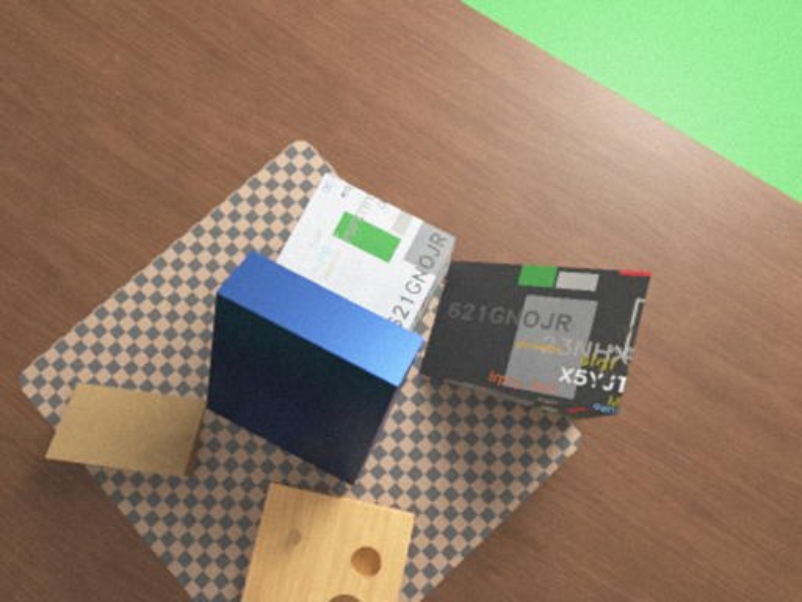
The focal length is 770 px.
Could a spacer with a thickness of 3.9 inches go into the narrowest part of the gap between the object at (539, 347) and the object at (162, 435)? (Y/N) Y
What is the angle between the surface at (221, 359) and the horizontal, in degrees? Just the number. 59
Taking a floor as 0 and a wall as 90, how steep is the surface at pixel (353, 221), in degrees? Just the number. 0
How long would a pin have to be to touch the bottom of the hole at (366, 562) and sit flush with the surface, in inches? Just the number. 0.6
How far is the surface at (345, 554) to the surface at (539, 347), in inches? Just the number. 9.5
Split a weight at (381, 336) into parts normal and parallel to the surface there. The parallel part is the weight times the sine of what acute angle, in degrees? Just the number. 31
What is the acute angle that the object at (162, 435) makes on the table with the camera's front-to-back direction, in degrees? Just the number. 82
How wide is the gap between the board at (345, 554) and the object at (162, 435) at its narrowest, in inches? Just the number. 2.8
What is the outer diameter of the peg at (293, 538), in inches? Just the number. 0.5
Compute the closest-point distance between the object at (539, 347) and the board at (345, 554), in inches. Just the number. 4.7
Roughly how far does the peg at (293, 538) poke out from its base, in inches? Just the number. 0.3
